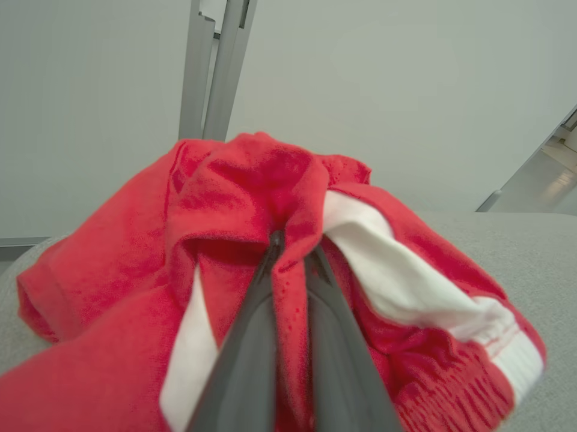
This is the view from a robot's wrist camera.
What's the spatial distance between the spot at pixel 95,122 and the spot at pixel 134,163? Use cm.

Looks like 8.4 centimetres.

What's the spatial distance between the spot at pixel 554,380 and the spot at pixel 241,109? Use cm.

Looks like 48.7 centimetres.

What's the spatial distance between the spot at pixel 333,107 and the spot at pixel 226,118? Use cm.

Looks like 19.4 centimetres.

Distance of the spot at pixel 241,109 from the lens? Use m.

Close to 0.478 metres.

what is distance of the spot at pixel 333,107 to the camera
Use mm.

Approximately 534 millimetres.

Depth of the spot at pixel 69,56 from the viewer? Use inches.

Maybe 13.7 inches.

